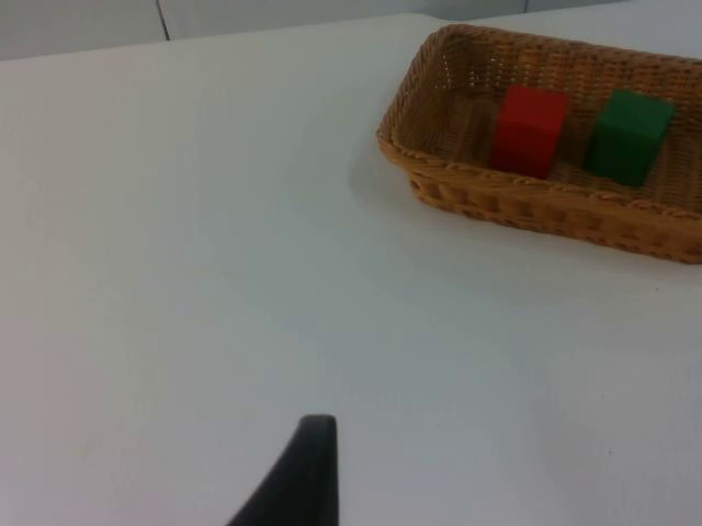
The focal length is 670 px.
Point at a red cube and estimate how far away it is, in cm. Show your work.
Pixel: (532, 115)
Opposite edges: (497, 124), (558, 137)
Span in the image = √((558 − 497)² + (137 − 124)²) = 62 px
Real span ≈ 4.7 cm
Depth = focal length × real span / span in the image = 670 × 4.7 / 62 = 50.8 cm
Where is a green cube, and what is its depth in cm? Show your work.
Pixel: (632, 123)
Opposite edges: (611, 177), (643, 96)
Span in the image = √((643 − 611)² + (177 − 96)²) = 87 px
Real span ≈ 6.6 cm
Depth = focal length × real span / span in the image = 670 × 6.6 / 87 = 50.8 cm
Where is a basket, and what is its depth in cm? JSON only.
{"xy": [437, 126], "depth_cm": 58.5}
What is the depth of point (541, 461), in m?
0.409
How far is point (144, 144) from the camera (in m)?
0.614
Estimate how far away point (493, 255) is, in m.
0.514
